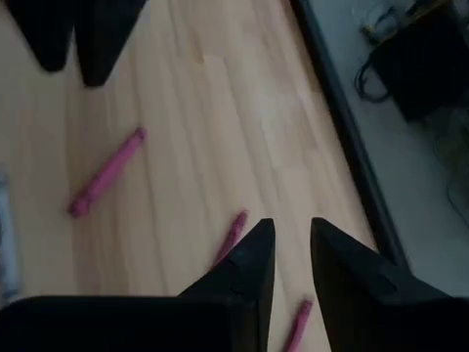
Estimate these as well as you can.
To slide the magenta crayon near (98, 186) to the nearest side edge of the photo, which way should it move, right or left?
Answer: left
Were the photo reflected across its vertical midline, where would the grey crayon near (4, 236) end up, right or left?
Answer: right
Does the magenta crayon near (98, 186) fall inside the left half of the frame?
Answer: yes
